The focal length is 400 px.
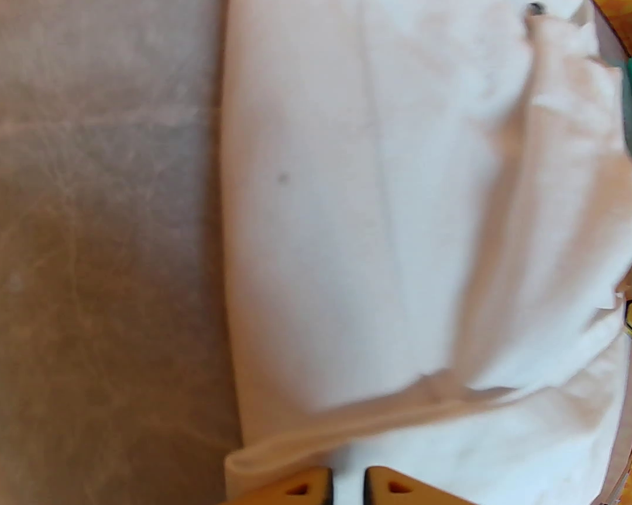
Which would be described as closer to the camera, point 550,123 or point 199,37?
point 199,37

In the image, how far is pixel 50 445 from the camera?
0.203ft

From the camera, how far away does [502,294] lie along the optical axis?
0.137 meters

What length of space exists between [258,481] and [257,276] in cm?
5.0

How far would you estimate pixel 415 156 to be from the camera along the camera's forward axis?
0.374 feet

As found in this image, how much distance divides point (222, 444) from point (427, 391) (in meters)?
0.070

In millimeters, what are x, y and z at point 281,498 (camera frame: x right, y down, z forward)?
(-8, 50, 68)

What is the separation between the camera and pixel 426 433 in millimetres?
118

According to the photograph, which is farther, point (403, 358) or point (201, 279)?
point (403, 358)

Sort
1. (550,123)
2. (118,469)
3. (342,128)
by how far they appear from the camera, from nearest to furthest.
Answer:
1. (118,469)
2. (342,128)
3. (550,123)

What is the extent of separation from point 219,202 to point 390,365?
0.066 meters

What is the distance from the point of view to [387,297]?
108 millimetres

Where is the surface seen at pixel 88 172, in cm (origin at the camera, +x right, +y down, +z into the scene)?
(-4.7, -1.7, 6.9)

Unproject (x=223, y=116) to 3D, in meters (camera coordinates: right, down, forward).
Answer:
(-0.021, -0.031, 0.084)

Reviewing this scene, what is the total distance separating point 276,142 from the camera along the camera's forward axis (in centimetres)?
9.0

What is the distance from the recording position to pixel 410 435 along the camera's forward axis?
11.4 centimetres

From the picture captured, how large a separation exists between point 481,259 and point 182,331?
0.104m

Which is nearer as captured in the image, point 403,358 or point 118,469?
point 118,469

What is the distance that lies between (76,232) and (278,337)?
53mm

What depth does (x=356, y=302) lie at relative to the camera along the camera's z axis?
10.3cm

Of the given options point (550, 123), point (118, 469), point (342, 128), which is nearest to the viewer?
point (118, 469)

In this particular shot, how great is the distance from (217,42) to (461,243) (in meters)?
0.098

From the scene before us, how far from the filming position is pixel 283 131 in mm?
91
